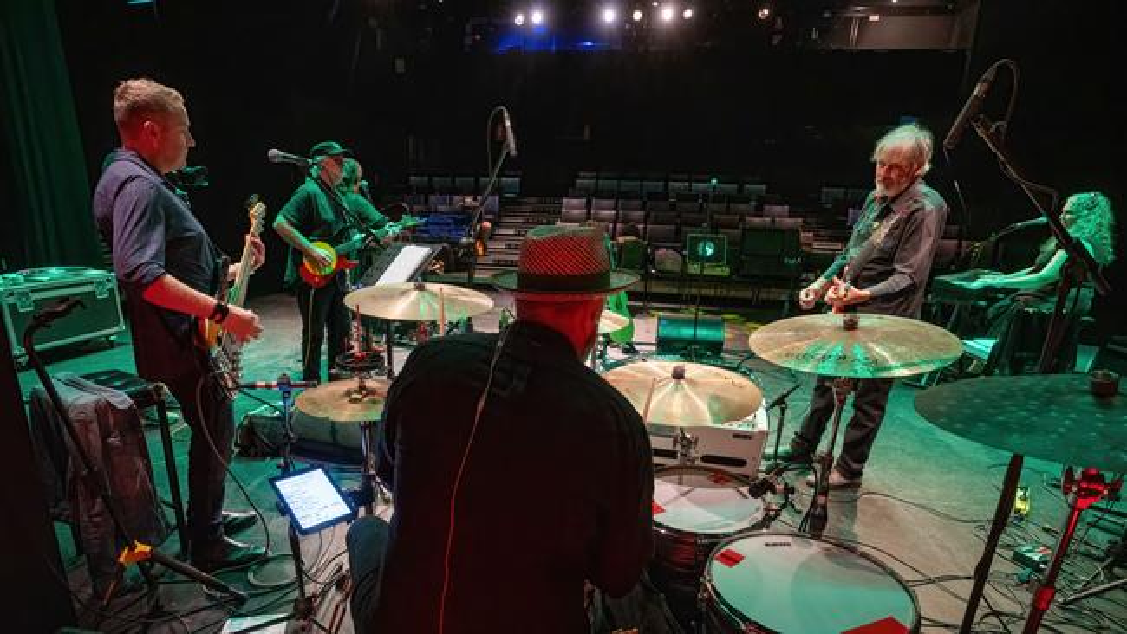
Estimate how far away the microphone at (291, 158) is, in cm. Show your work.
Edge pixels: (266, 152), (310, 165)
Physical size parallel to the image plane ≈ 30.3 cm
Apparent size = sqrt((310 - 266)^2 + (165 - 152)^2) = 46 px
Focal length ≈ 550 px
Distance from the camera = focal length * physical size / apparent size = 550 * 30.3 / 46 = 362.3 cm
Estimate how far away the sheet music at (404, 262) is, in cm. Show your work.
Edge pixels: (375, 284), (432, 248)
Physical size parallel to the image plane ≈ 46.3 cm
Apparent size = sqrt((432 - 375)^2 + (284 - 248)^2) = 67 px
Distance from the camera = focal length * physical size / apparent size = 550 * 46.3 / 67 = 380.1 cm
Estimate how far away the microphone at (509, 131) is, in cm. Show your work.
Edge pixels: (504, 106), (512, 156)
Physical size parallel to the image plane ≈ 23.1 cm
Apparent size = sqrt((512 - 504)^2 + (156 - 106)^2) = 51 px
Distance from the camera = focal length * physical size / apparent size = 550 * 23.1 / 51 = 249.1 cm
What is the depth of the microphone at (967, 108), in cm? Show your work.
Edge pixels: (995, 67), (945, 149)
Physical size parallel to the image plane ≈ 30.5 cm
Apparent size = sqrt((995 - 945)^2 + (149 - 67)^2) = 96 px
Distance from the camera = focal length * physical size / apparent size = 550 * 30.5 / 96 = 174.7 cm
